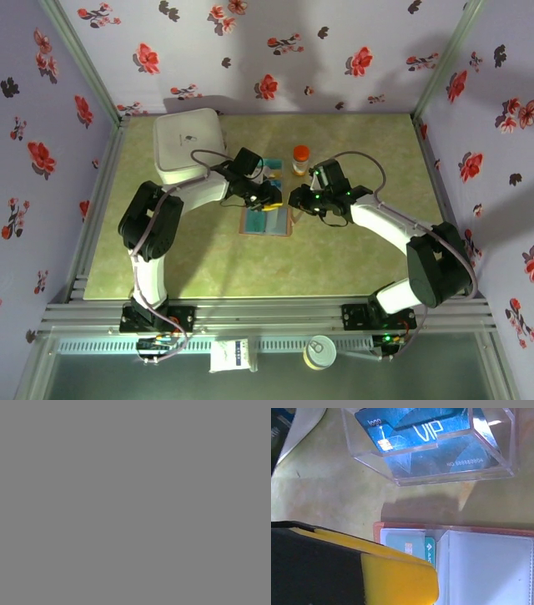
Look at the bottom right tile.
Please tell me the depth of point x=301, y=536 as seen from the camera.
It's roughly 10.8 cm from the lens.

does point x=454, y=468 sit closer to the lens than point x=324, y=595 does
No

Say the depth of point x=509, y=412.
It's roughly 18.1 cm from the lens.

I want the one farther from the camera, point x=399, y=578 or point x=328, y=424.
point x=328, y=424

